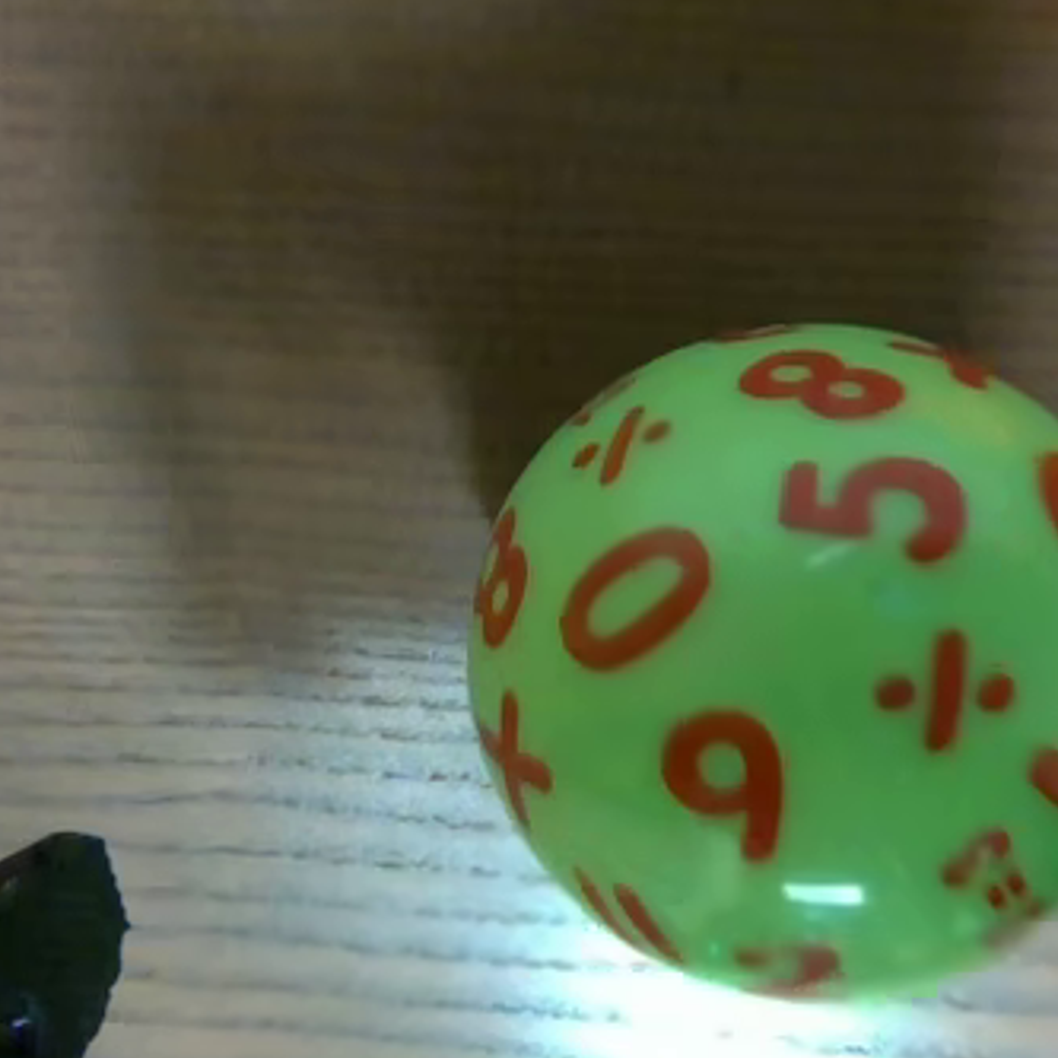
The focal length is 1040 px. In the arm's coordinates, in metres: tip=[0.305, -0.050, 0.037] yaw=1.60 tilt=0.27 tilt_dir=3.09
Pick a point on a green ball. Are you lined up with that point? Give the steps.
Green ball: pixel (814, 662)
Where the gripper would land: (580, 894)
Offset right in the image ≈ 0.017 m
Offset up in the image ≈ 0.029 m
Image right, in the arm's axes = (cos(yaw), sin(yaw)) = (cos(1.60), sin(1.60)) = (-0.029, 1.000)
Image up, in the arm's axes = (-sin(yaw), cos(yaw)) = (-1.000, -0.029)
Move = offset right × image right + offset up × image up = 0.017 × (-0.029, 1.000) + 0.029 × (-1.000, -0.029) = (-0.029, 0.016) m
New position = tip + move = (0.305, -0.050) + (-0.029, 0.016) = (0.276, -0.034) m
Length of the move = √((-0.029)² + 0.016²) = 0.033 m
Lined up (within 0.02 m)? 0.033 ≥ 0.02, so no
